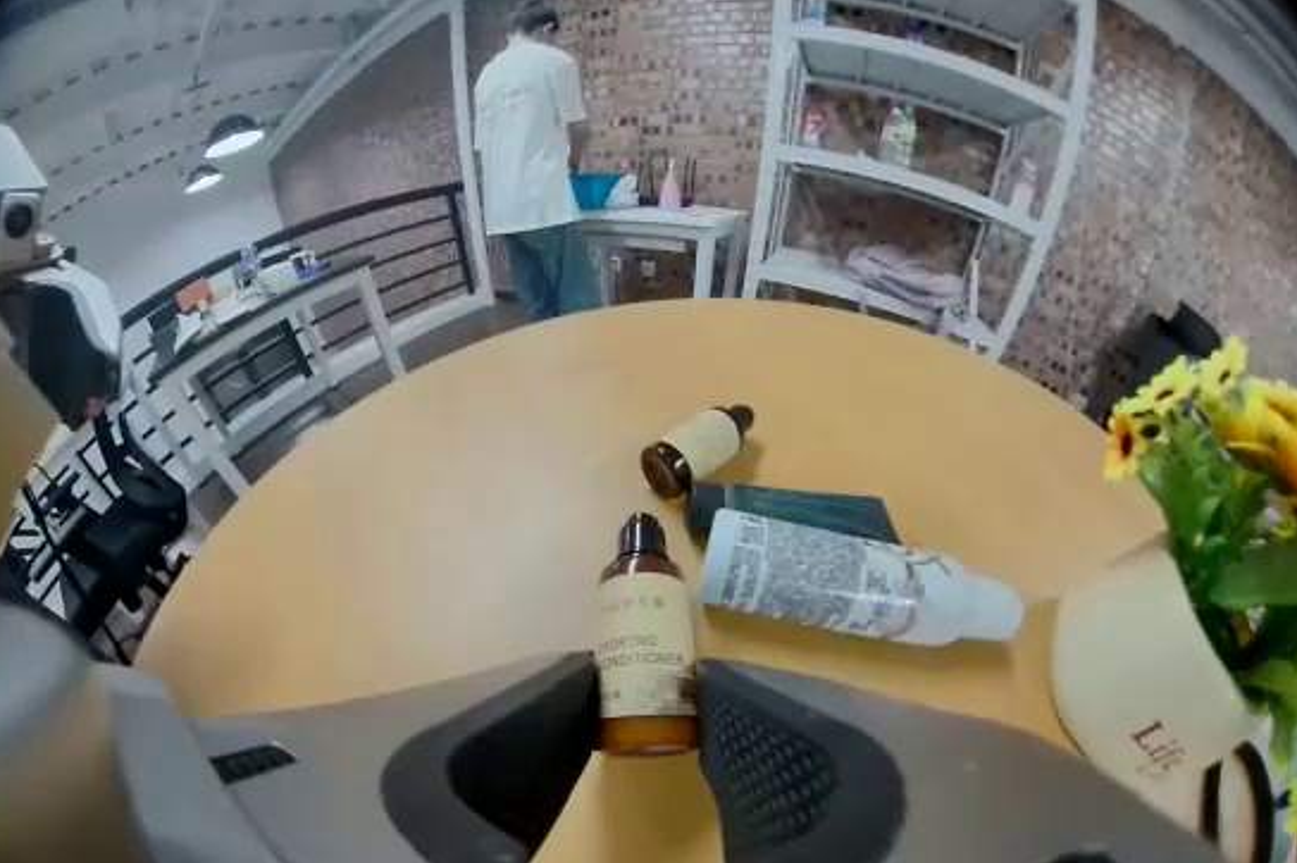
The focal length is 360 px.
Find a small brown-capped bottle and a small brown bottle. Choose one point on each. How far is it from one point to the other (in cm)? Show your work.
Small brown-capped bottle: at (709, 439), depth ≈ 18.6 cm
Small brown bottle: at (644, 647), depth ≈ 10.1 cm
Gap across the image ≈ 7.7 cm
Depth gap = 18.6 − 10.1 = 8.5 cm
Distance = √(gap across the image² + depth gap²) = √(7.7² + 8.5²) = 11.5 cm
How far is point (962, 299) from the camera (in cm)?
98.2
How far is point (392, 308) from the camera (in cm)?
227.6
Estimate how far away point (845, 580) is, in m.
0.120
